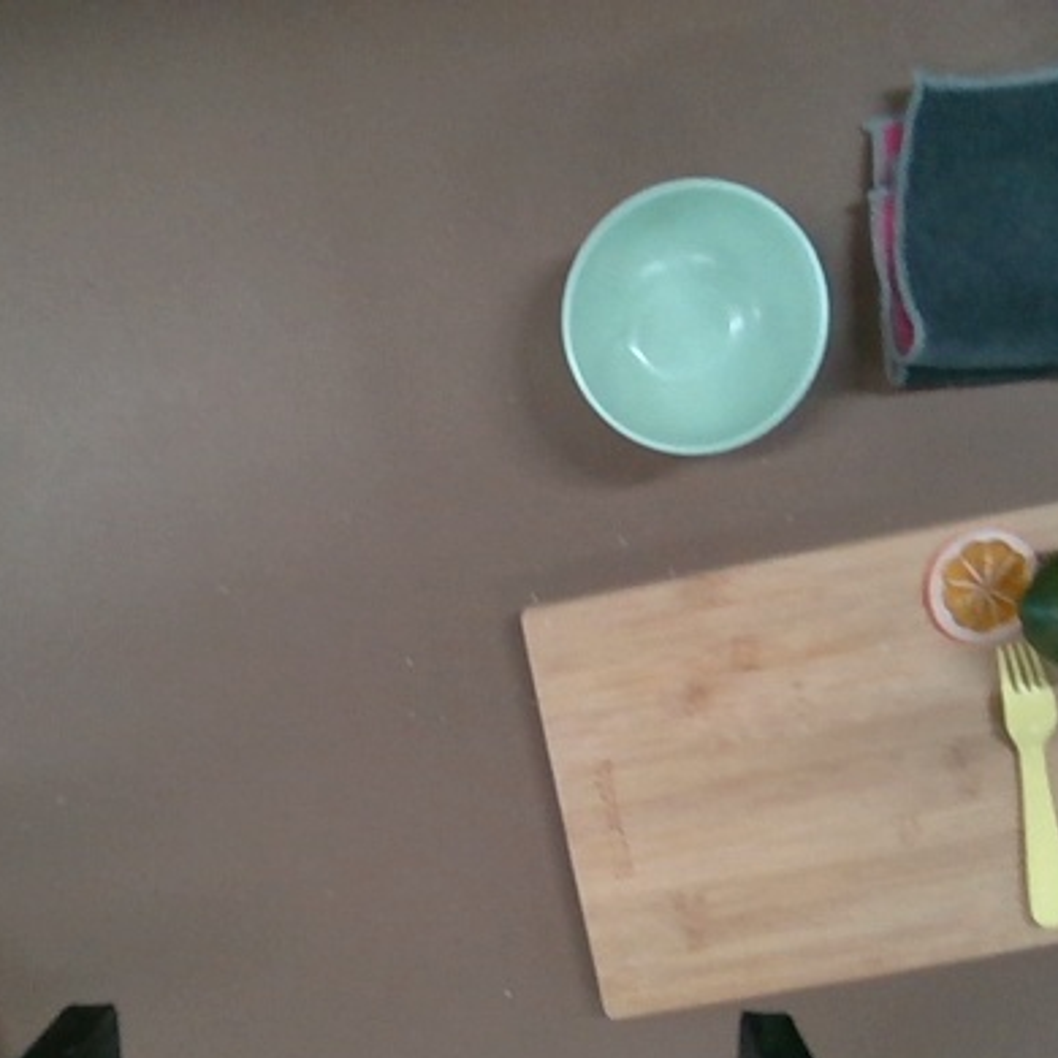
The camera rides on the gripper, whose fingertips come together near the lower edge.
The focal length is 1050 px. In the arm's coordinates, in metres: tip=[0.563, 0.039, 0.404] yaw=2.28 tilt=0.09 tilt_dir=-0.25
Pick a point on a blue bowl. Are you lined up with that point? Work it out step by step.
Blue bowl: at (698, 291)
Spot straight below the gripper: (532, 646)
Gap right in the picture ≈ 0.082 m
Gap up in the picture ≈ 0.176 m
Picture right, in the arm's axes = (cos(yaw), sin(yaw)) = (cos(2.28), sin(2.28)) = (-0.651, 0.759)
Picture up, in the arm's axes = (-sin(yaw), cos(yaw)) = (-0.759, -0.651)
Move = gap right × picture right + gap up × picture up = 0.082 × (-0.651, 0.759) + 0.176 × (-0.759, -0.651) = (-0.187, -0.052) m
New position = tip + move = (0.563, 0.039) + (-0.187, -0.052) = (0.376, -0.013) m
Length of the move = √((-0.187)² + (-0.052)²) = 0.194 m
Lined up (within 0.02 m)? 0.194 ≥ 0.02, so no
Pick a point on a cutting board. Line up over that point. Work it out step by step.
Cutting board: at (782, 760)
Spot straight below the gripper: (532, 646)
Gap right in the picture ≈ 0.131 m
Gap up in the picture ≈ -0.062 m
Picture right, in the arm's axes = (cos(yaw), sin(yaw)) = (cos(2.28), sin(2.28)) = (-0.651, 0.759)
Picture up, in the arm's axes = (-sin(yaw), cos(yaw)) = (-0.759, -0.651)
Move = gap right × picture right + gap up × picture up = 0.131 × (-0.651, 0.759) + (-0.062) × (-0.759, -0.651) = (-0.038, 0.140) m
New position = tip + move = (0.563, 0.039) + (-0.038, 0.140) = (0.525, 0.179) m
Length of the move = √((-0.038)² + 0.140²) = 0.145 m
Lined up before the move (within 0.02 m)? 0.145 ≥ 0.02, so no
